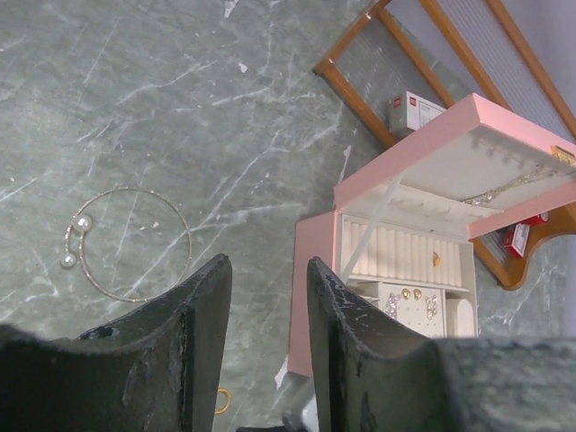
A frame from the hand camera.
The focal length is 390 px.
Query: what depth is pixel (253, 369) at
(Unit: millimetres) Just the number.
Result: 413
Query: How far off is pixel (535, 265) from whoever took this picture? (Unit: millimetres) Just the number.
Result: 751
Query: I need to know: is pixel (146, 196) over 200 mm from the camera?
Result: Yes
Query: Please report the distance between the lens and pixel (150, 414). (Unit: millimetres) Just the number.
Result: 64
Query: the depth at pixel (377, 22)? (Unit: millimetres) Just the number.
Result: 608
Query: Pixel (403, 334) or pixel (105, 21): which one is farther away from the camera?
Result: pixel (105, 21)
